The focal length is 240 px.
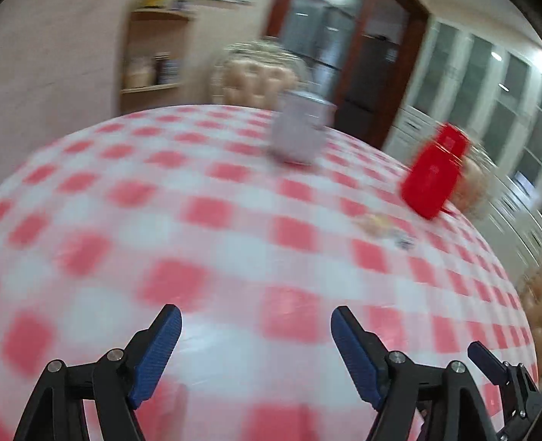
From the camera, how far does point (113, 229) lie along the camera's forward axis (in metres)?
0.215

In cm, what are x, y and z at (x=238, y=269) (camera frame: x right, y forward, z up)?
(-3.1, 22.1, -4.7)

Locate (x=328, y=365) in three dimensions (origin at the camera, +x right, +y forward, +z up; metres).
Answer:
(0.050, 0.164, -0.118)

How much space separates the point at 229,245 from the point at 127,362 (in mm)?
186

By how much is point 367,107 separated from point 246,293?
260.6 cm

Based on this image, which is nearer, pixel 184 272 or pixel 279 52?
pixel 184 272

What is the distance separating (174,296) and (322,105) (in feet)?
1.308

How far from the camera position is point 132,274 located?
7.17 inches

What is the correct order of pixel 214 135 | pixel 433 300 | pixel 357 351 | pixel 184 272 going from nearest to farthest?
pixel 357 351, pixel 184 272, pixel 433 300, pixel 214 135

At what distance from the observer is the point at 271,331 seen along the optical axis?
7.04 inches

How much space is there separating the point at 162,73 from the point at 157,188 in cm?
85.9

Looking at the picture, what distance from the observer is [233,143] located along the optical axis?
18.54 inches

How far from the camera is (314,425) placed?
120 mm

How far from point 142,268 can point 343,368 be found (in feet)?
0.658

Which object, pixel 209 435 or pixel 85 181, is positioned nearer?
pixel 209 435

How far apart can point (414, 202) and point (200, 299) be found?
1.683 feet

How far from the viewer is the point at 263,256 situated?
24.4 cm

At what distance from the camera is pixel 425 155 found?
45.6cm

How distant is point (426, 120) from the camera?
1.646 metres

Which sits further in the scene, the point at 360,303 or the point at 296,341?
the point at 360,303

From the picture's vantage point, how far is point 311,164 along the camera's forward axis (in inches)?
19.12

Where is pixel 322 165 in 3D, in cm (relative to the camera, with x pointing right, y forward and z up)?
(11.3, 50.1, 12.2)

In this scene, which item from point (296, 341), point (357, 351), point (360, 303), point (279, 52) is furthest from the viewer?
point (279, 52)
